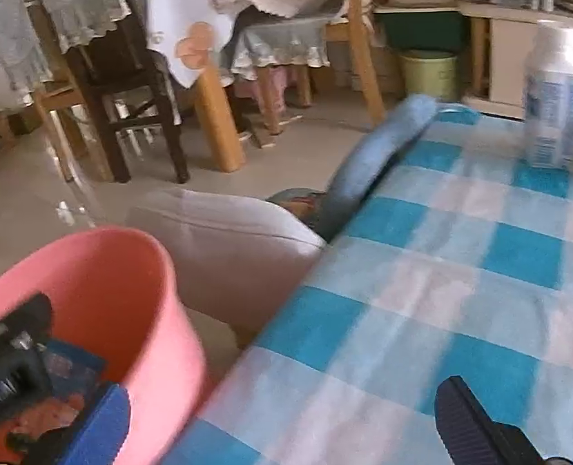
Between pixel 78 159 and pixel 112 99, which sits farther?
pixel 78 159

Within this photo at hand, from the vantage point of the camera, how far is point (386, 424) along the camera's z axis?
19.0cm

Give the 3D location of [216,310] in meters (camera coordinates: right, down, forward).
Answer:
(-0.066, 0.073, 0.395)

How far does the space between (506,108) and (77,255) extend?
52.80 inches

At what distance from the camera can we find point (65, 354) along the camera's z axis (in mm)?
318

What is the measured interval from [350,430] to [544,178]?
282 millimetres

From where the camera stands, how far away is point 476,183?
339 mm

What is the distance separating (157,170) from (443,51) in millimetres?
1142

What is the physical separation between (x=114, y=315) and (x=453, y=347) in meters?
0.264

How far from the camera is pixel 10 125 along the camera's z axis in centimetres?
286.3

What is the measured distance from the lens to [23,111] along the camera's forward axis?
2.862 metres

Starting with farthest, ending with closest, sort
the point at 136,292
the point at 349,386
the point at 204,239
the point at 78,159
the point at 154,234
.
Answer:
the point at 78,159 > the point at 154,234 > the point at 204,239 > the point at 136,292 > the point at 349,386

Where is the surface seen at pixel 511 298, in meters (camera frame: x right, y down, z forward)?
(0.140, 0.038, 0.235)

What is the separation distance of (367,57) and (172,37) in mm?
610

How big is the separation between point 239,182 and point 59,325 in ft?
3.523

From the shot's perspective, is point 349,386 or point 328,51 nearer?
point 349,386

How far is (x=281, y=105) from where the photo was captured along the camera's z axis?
1.760m

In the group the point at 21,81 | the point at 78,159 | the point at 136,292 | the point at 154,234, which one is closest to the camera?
the point at 136,292

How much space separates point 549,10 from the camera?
3.126 feet

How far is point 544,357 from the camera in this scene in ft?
0.646

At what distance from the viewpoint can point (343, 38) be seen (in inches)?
49.12

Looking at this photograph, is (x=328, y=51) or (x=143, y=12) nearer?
(x=143, y=12)

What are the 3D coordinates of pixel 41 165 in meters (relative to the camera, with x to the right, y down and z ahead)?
(-1.413, -0.414, 2.159)
